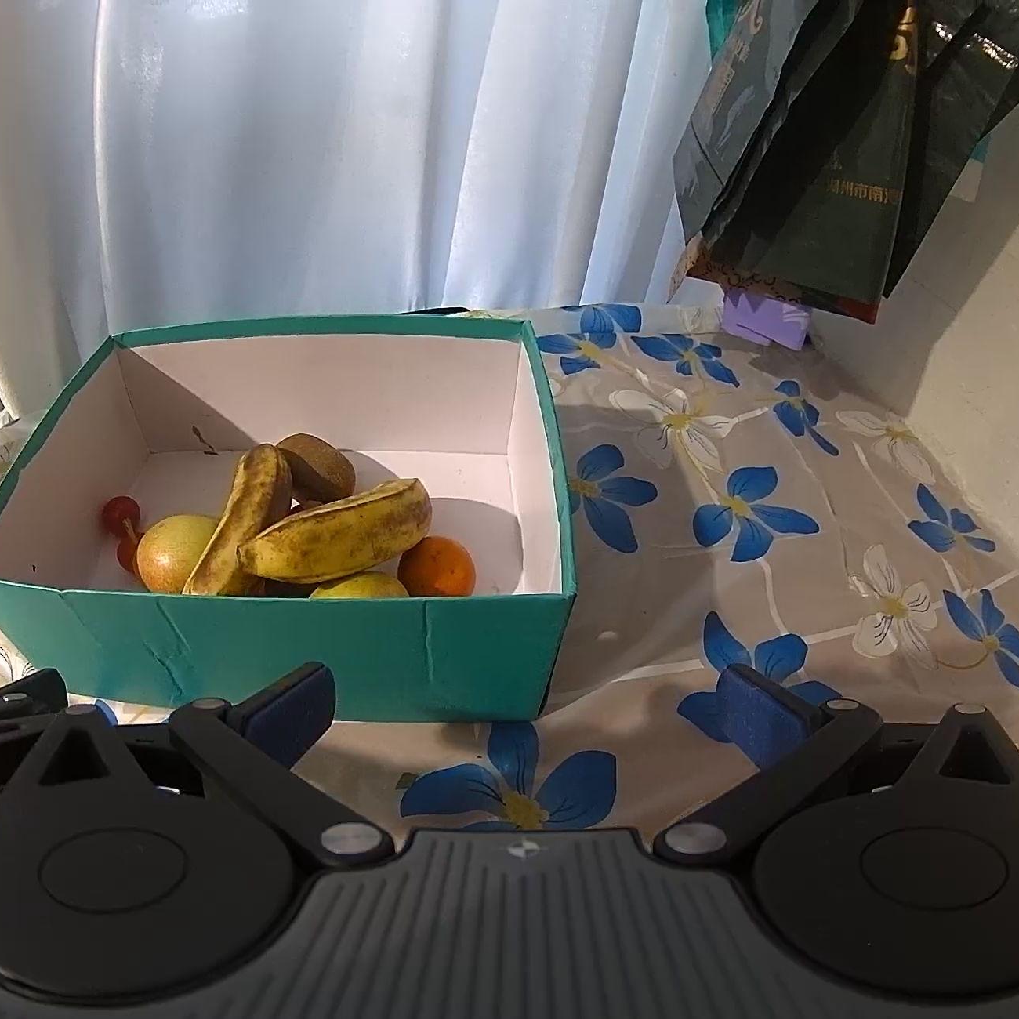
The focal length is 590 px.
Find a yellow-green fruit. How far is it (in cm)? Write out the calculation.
Position in the image: (370, 578)
Edge pixels: (320, 585), (402, 585)
Size in the image = 402 − 320 = 82 px
True size ≈ 3.9 cm
Distance from the camera = focal length × true size / size in the image = 590 × 3.9 / 82 = 28.1 cm
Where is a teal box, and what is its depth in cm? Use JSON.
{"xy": [440, 401], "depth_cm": 38.0}
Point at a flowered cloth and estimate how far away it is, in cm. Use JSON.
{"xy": [758, 514], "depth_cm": 40.1}
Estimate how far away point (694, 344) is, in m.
0.57
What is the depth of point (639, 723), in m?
0.29
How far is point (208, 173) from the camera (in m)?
0.38
